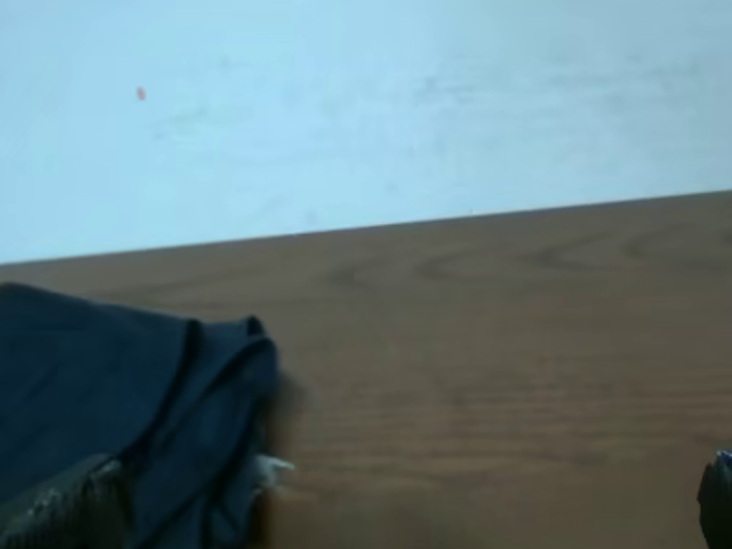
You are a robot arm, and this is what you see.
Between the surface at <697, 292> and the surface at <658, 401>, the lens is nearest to the surface at <658, 401>.
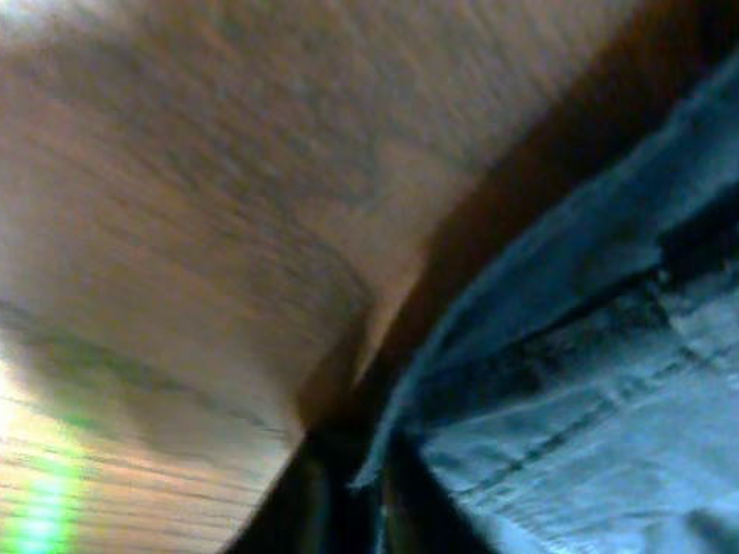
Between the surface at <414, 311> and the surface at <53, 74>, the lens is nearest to the surface at <53, 74>.
